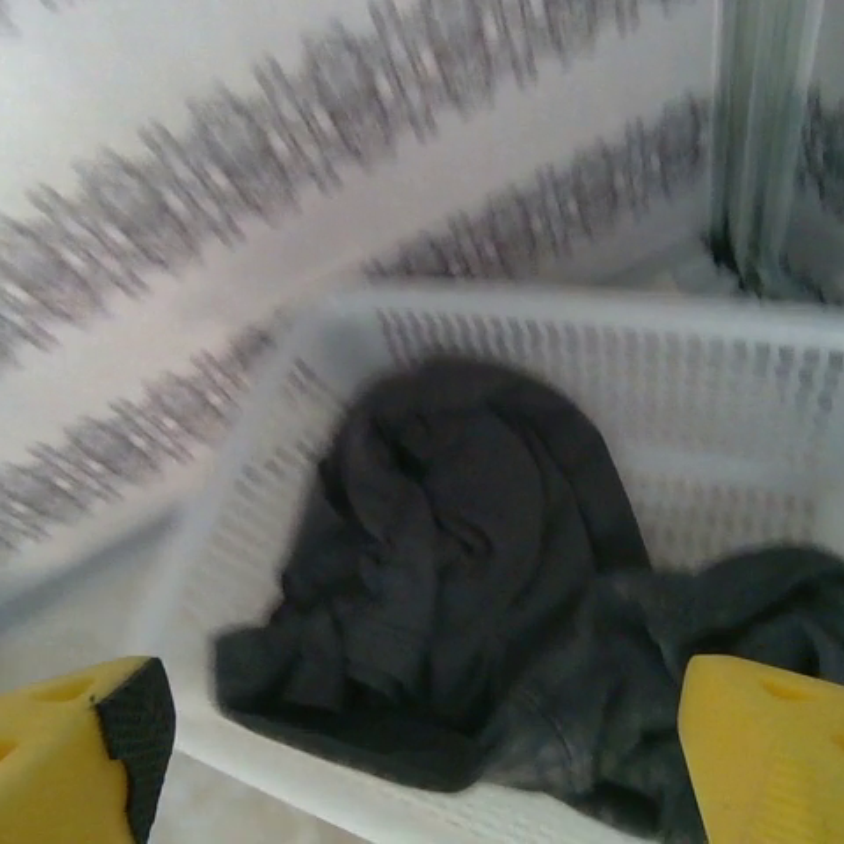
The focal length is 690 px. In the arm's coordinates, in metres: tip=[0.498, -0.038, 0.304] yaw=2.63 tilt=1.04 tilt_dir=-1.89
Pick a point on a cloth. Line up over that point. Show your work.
Cloth: at (475, 625)
Going straight down, the gripper lands at: (606, 801)
Offset right in the picture ≈ -0.053 m
Offset up in the picture ≈ 0.079 m
Picture right, in the arm's axes = (cos(yaw), sin(yaw)) = (cos(2.63), sin(2.63)) = (-0.872, 0.490)
Picture up, in the arm's axes = (-sin(yaw), cos(yaw)) = (-0.490, -0.872)
Move = offset right × picture right + offset up × picture up = -0.053 × (-0.872, 0.490) + 0.079 × (-0.490, -0.872) = (0.008, -0.095) m
Goal = tip + move = (0.498, -0.038) + (0.008, -0.095) = (0.506, -0.133) m
Length of the move = √(0.008² + (-0.095)²) = 0.095 m
Lined up before the move (within 0.02 m)? 0.095 ≥ 0.02, so no
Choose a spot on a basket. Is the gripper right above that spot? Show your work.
Basket: at (760, 422)
Going straight down, the gripper lands at: (606, 801)
Offset right in the picture ≈ 0.104 m
Offset up in the picture ≈ 0.176 m
Picture right, in the arm's axes = (cos(yaw), sin(yaw)) = (cos(2.63), sin(2.63)) = (-0.872, 0.490)
Picture up, in the arm's axes = (-sin(yaw), cos(yaw)) = (-0.490, -0.872)
Move = offset right × picture right + offset up × picture up = 0.104 × (-0.872, 0.490) + 0.176 × (-0.490, -0.872) = (-0.177, -0.103) m
Goal = tip + move = (0.498, -0.038) + (-0.177, -0.103) = (0.321, -0.141) m
Length of the move = √((-0.177)² + (-0.103)²) = 0.205 m
Lined up (within 0.02 m)? 0.205 ≥ 0.02, so no
